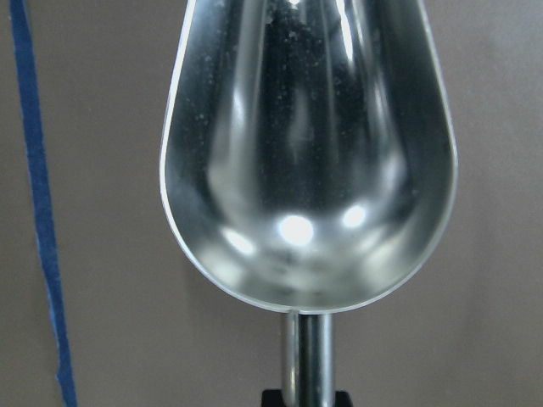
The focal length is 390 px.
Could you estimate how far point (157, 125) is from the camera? 208 mm from the camera.
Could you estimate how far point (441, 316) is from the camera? 231 mm from the camera.
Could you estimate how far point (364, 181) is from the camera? 154 mm from the camera.
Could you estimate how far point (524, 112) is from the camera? 221 mm from the camera.
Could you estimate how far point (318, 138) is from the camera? 157 mm from the camera.
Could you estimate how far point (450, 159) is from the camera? 155 mm from the camera.
